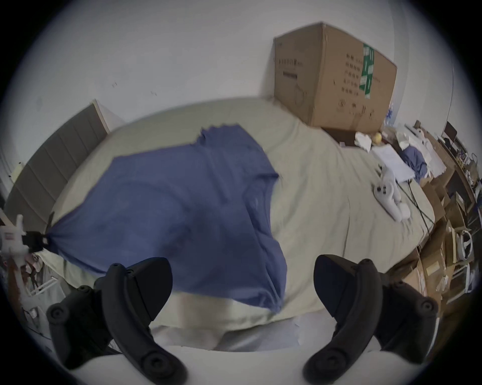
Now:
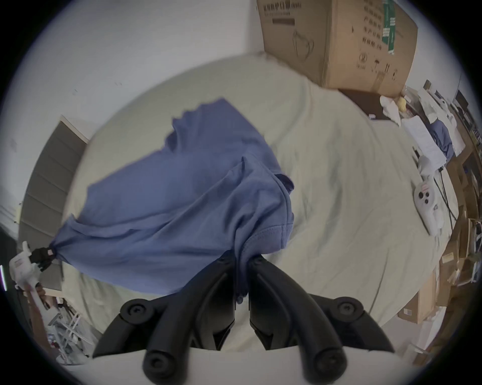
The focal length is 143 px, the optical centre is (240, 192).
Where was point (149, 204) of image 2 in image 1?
[180, 173]
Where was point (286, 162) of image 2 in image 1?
[273, 161]
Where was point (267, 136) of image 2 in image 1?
[264, 148]
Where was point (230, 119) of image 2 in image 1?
[242, 136]
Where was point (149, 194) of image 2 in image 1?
[181, 167]
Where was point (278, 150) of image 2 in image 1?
[269, 155]
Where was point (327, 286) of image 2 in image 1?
[298, 230]
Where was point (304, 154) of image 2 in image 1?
[285, 159]
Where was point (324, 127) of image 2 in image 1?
[301, 147]
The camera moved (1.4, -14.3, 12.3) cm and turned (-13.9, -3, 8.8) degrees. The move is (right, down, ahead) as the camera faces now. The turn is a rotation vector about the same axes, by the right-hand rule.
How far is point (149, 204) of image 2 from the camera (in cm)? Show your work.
In image 1: (180, 173)
Lens distortion: too large to triangulate
Depth by eye ≈ 24.1 cm
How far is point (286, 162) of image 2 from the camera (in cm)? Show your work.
In image 1: (273, 161)
Lens distortion: small
Without the rotation = (273, 161) rotated by (13.9, 3, -8.8) degrees = (276, 115)
Shift in y = 115 − 162 = -47 px
Pixels from centre = 115 − 192 = -77 px
Depth = (focal length × move down − pixels from centre × move ahead) / shift = (143 × (-14.3) − (-77) × 12.3) / (-47) = (-2044.9 − (-947.1)) / (-47) = -1097.8 / (-47) = 23.4 cm
